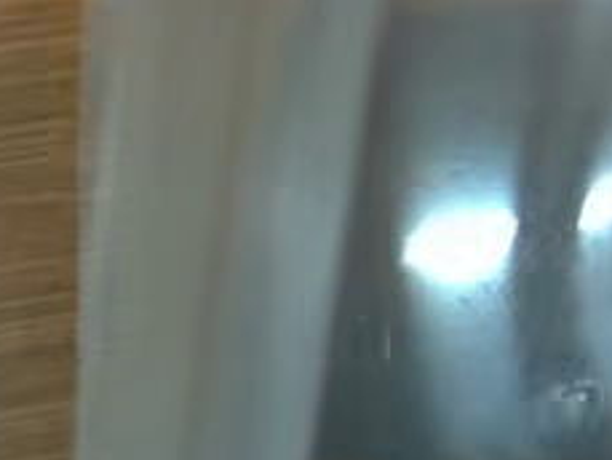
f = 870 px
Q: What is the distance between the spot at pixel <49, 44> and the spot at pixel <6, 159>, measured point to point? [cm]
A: 2.8 cm
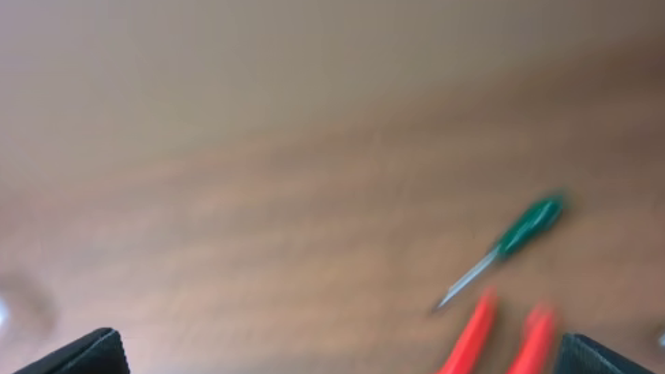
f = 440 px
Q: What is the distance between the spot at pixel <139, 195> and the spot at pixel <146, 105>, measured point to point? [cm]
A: 13.5 cm
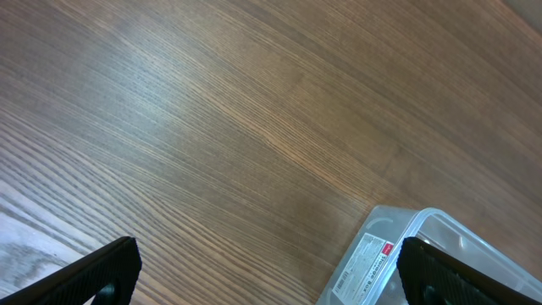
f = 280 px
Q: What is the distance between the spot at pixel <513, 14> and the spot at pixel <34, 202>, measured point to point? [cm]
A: 68.4 cm
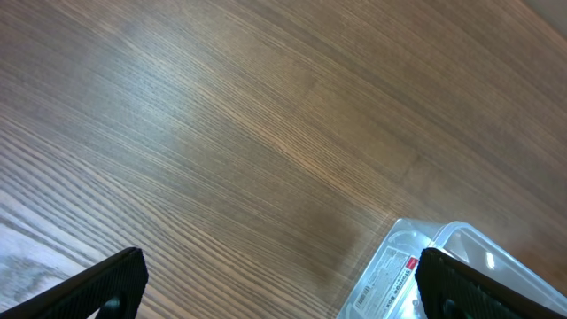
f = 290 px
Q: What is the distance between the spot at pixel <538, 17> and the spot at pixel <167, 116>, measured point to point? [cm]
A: 53.3 cm
